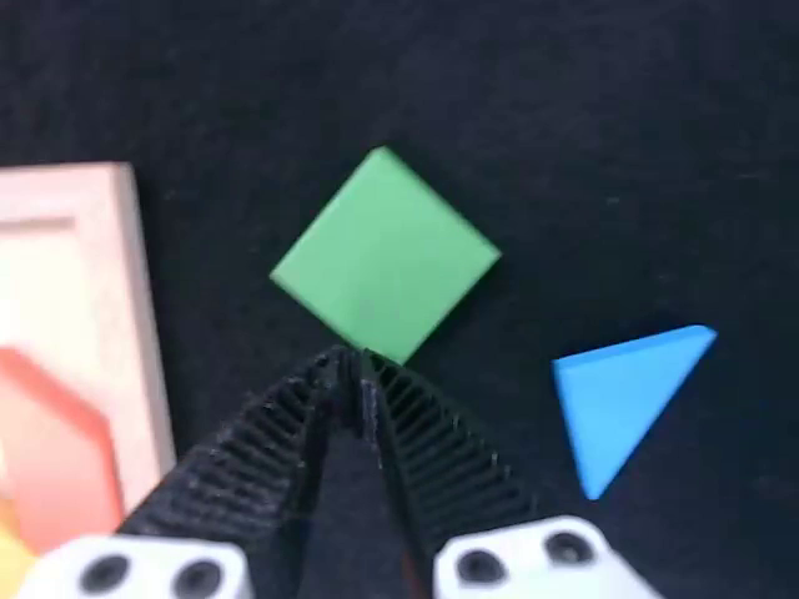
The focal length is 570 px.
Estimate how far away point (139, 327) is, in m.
0.13
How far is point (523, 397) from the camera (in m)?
0.14
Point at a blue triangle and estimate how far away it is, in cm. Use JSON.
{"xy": [617, 387], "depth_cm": 12.7}
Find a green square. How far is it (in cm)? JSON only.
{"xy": [387, 258], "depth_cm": 12.1}
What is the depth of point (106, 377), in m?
0.13
